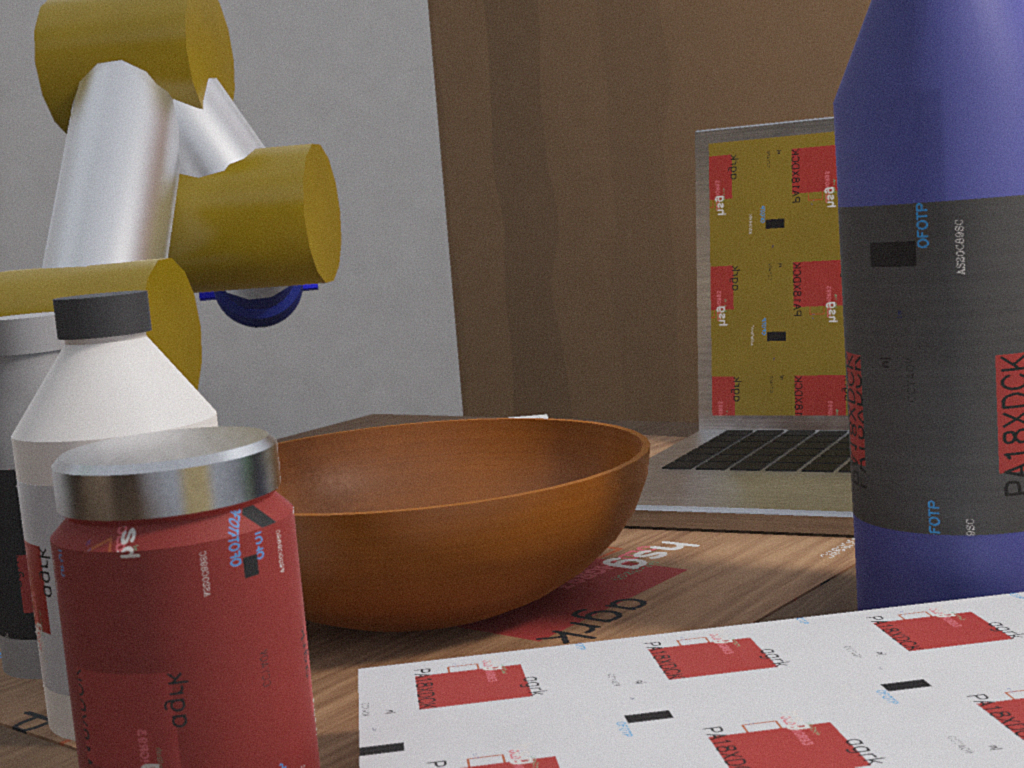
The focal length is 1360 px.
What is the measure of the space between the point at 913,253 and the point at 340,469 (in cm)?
29.9

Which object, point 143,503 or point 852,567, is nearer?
point 143,503

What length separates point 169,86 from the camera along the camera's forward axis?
818 mm

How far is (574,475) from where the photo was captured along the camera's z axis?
0.613 m

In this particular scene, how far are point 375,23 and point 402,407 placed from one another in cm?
93.2

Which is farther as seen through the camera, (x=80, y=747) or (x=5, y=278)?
(x=5, y=278)

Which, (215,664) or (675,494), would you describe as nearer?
(215,664)

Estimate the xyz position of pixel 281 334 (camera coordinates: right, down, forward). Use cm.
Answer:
(-54.0, -11.6, 319.1)

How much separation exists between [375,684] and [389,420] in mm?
675

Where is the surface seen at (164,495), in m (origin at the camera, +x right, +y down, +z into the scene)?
(-0.082, 0.026, 0.322)

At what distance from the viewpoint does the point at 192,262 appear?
2.726 feet

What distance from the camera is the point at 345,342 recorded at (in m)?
3.280

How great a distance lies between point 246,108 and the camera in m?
3.108

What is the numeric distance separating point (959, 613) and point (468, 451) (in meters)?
0.277

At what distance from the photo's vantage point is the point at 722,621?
504mm

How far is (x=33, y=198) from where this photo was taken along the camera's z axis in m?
2.870

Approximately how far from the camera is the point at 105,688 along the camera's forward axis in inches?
12.94
